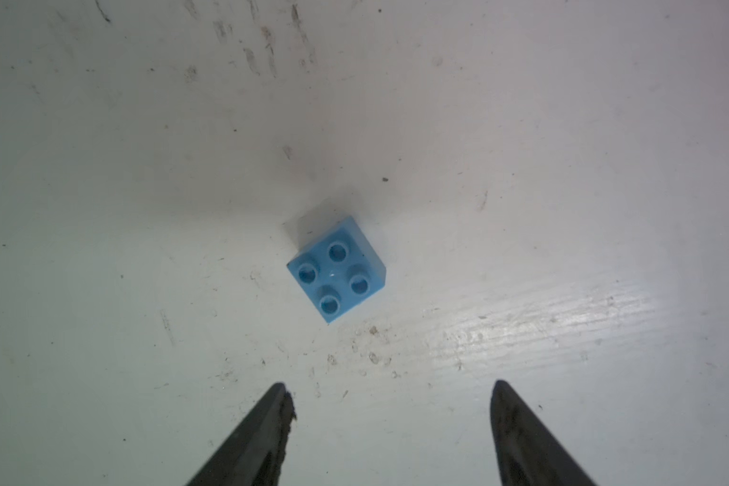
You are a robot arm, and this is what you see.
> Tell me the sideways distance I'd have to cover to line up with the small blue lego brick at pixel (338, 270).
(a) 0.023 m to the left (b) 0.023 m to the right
a
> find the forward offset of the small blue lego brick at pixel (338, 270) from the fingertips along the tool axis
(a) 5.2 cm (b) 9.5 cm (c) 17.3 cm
a
